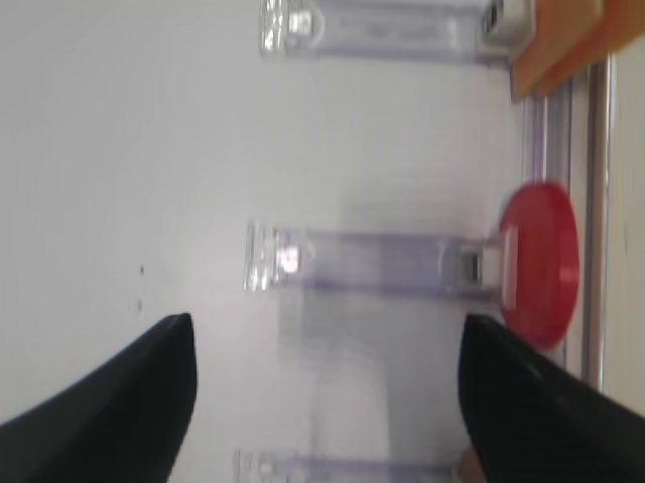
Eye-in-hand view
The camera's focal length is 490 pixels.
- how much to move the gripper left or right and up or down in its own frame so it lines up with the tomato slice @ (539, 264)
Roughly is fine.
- In gripper coordinates, pointing the fingers straight at the tomato slice @ (539, 264) calls for a shift of 101mm to the right and 35mm down.
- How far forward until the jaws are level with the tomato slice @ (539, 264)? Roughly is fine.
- Along the gripper's pointing direction, the tomato slice @ (539, 264) lies ahead of the fingertips by 106mm.
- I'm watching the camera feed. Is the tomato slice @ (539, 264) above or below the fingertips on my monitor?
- In the camera image, the tomato slice @ (539, 264) is above the fingertips.
